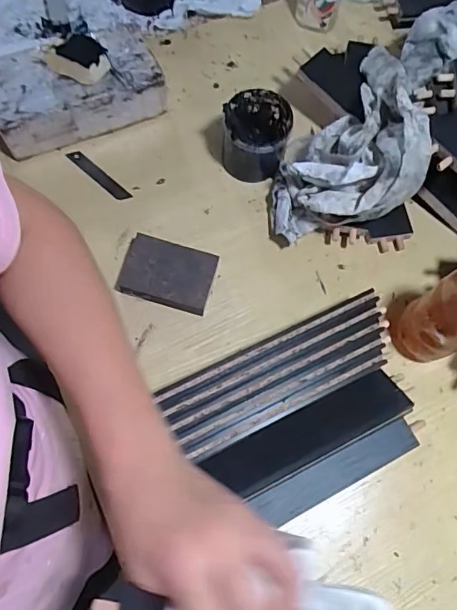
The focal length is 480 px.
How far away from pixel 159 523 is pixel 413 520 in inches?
13.04

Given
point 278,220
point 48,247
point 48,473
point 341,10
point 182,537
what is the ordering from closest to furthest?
point 182,537 < point 48,247 < point 48,473 < point 278,220 < point 341,10

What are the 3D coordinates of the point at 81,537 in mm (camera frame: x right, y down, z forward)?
(-136, 214, 431)

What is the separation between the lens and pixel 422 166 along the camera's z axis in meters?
0.50

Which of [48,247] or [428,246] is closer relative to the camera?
[48,247]

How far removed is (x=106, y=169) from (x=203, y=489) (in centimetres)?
42.8

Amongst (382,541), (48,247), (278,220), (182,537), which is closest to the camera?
(182,537)

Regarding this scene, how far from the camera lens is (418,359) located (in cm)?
54.7

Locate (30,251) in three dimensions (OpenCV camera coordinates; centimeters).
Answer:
(-13.7, -3.6, 32.8)

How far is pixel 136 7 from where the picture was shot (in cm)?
67.4

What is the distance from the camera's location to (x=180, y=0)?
2.231 feet

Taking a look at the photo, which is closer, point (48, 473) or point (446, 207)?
point (48, 473)

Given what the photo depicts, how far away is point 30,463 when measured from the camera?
0.37 meters

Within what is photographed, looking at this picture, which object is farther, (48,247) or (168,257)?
(168,257)

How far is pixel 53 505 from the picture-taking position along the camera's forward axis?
1.262 ft

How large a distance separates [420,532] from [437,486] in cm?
5.1

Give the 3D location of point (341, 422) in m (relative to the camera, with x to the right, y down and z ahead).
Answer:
(0.113, 0.118, 0.475)

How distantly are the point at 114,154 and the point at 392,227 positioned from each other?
349 mm

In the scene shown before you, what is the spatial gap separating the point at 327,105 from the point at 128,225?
0.27 meters

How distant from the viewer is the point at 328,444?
0.47 metres

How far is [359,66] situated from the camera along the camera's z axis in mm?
625

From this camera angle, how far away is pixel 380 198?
505 mm

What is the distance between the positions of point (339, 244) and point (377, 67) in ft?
0.75
